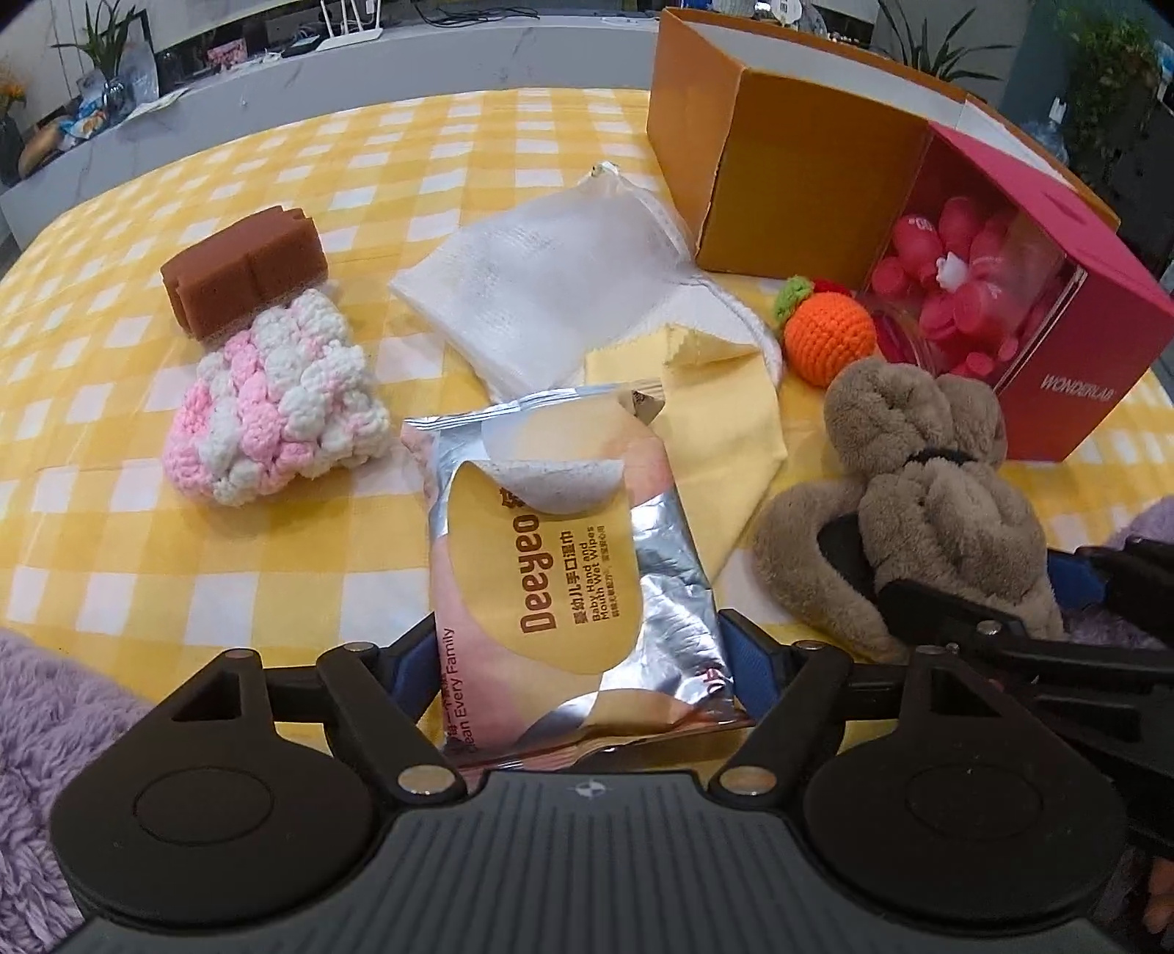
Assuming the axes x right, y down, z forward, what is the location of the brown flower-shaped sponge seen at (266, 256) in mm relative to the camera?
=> (-142, -106, 198)
